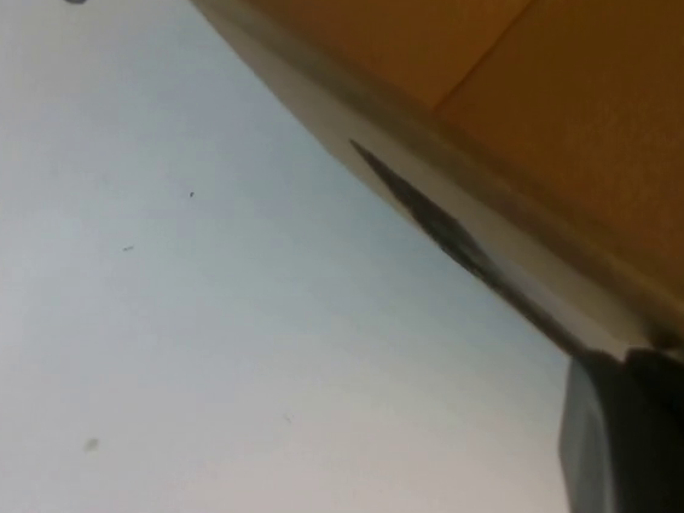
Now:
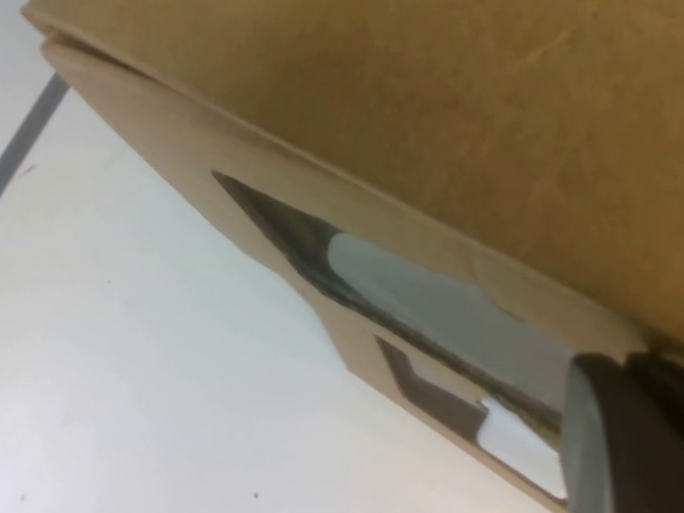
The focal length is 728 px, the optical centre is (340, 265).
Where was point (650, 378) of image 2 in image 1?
on the gripper
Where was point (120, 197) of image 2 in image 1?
out of view
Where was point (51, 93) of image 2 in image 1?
out of view
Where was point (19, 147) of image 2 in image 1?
out of view
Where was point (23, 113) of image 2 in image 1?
out of view
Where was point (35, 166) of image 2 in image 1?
out of view
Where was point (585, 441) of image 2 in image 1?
on the gripper
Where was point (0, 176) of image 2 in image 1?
out of view
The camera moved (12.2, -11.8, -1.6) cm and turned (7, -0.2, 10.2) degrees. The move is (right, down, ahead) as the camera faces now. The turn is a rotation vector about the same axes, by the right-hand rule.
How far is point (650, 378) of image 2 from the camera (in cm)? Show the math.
Same point in image 1: it moves with the camera, so can't triangulate
Estimated depth ≈ 9.7 cm
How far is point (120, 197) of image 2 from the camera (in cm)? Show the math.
Same point in image 1: out of view, so can't triangulate
Estimated depth ≈ 57.1 cm
